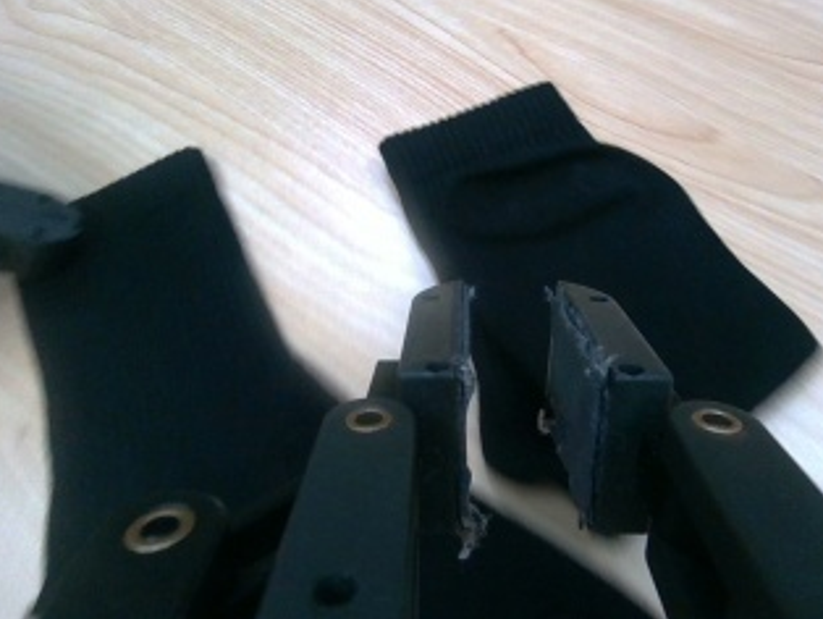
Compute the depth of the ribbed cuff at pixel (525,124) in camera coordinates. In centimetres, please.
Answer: ~21.1 centimetres
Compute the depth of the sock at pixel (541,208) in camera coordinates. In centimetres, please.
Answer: ~19.2 centimetres
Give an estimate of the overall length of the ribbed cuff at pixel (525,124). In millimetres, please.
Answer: ~72 millimetres
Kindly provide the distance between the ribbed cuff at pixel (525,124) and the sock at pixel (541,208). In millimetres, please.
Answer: ~39 millimetres
